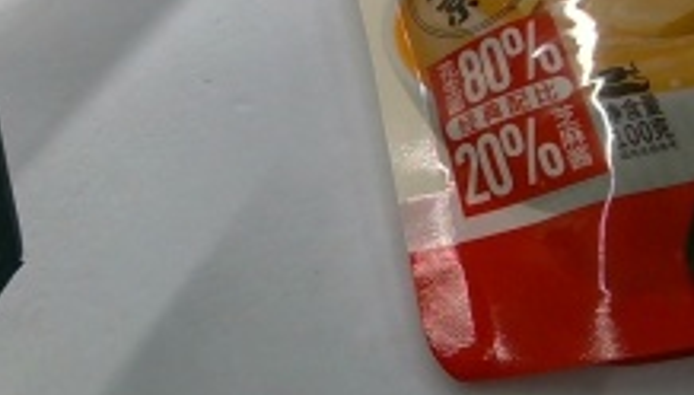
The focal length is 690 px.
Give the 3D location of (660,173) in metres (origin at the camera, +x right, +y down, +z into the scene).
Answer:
(0.046, -0.004, 0.104)

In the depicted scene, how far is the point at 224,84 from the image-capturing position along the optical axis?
0.14 m

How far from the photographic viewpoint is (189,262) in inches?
5.04

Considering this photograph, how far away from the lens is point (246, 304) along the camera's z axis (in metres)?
0.12

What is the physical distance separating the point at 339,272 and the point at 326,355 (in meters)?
0.01

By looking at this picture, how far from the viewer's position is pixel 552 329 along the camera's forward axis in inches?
4.16

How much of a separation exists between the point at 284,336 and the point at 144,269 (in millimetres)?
30

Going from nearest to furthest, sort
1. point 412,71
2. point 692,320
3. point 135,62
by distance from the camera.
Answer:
1. point 692,320
2. point 412,71
3. point 135,62

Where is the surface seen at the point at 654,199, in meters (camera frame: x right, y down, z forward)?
(0.044, 0.000, 0.103)

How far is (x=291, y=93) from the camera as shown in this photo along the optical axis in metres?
0.14

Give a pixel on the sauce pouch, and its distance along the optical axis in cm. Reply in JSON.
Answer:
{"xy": [600, 65], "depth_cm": 11.1}

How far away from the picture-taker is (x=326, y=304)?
122 millimetres

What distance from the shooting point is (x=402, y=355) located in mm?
118

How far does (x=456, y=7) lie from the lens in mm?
123

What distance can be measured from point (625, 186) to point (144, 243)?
84mm

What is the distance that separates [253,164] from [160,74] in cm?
3.1

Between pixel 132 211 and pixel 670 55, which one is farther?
pixel 132 211
